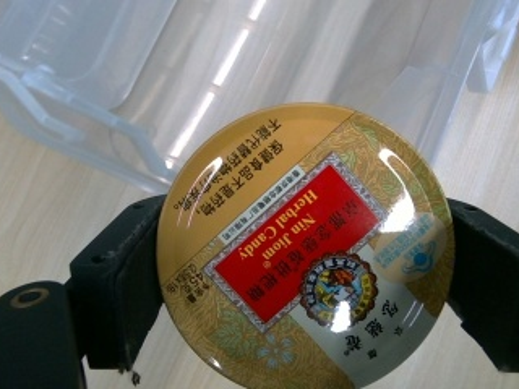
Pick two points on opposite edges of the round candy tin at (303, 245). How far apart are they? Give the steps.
Actual span ≈ 6.6 cm
Edge pixels: (159, 245), (451, 245)
Span in the image = 451 - 159 = 292 px
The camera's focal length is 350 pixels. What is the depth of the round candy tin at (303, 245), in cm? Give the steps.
Depth = focal length * actual span / span in the image = 350 * 6.6 / 292 = 7.9 cm
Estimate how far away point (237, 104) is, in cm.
25.3
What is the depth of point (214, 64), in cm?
25.6
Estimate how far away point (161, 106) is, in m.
0.252
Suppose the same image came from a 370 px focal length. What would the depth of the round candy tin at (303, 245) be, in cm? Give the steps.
Depth = focal length * actual span / span in the image = 370 * 6.6 / 292 = 8.4 cm
